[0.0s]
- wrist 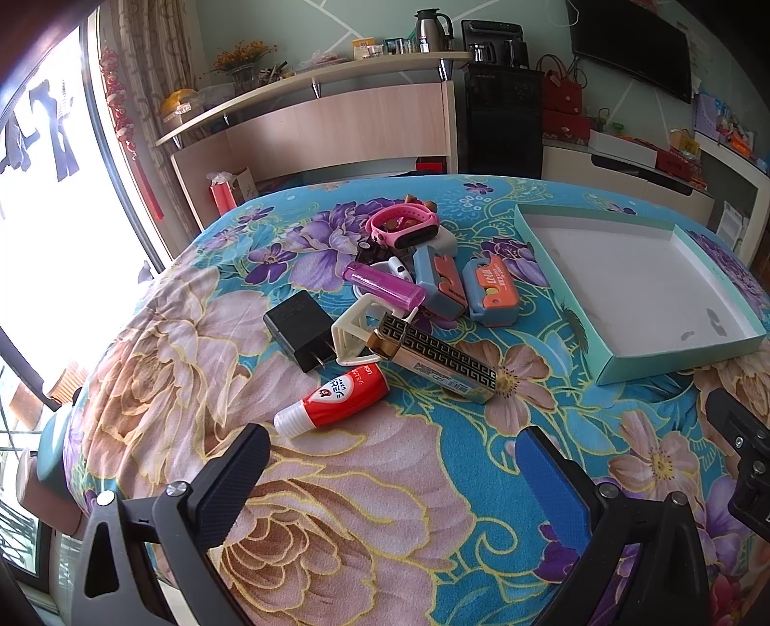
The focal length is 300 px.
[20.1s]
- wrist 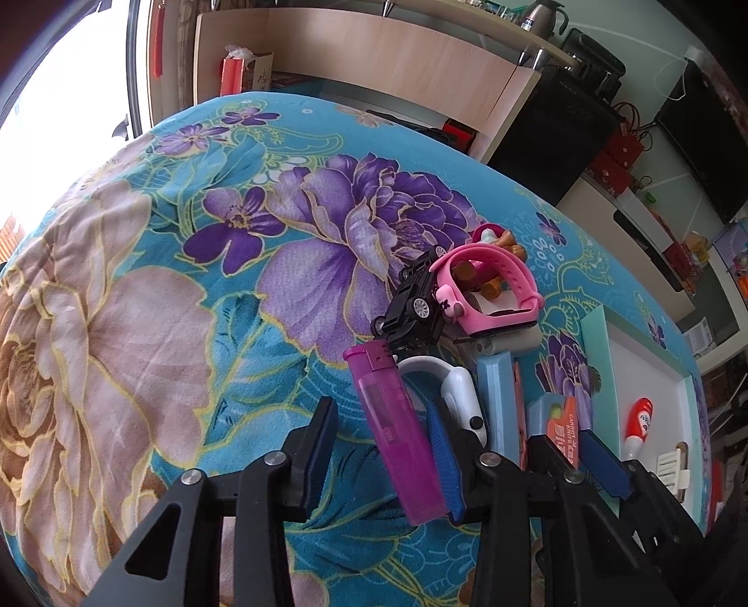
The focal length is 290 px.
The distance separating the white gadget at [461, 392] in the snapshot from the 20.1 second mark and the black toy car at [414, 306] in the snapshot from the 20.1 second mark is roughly 2in.
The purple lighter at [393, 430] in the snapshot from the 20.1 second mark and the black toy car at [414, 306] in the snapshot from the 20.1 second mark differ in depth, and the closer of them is the purple lighter.
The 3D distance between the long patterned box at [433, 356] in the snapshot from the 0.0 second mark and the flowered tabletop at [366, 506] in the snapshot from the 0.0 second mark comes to 4in.
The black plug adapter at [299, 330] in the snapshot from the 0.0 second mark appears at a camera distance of 8in.
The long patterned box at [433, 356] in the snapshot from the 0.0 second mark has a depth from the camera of 7in.
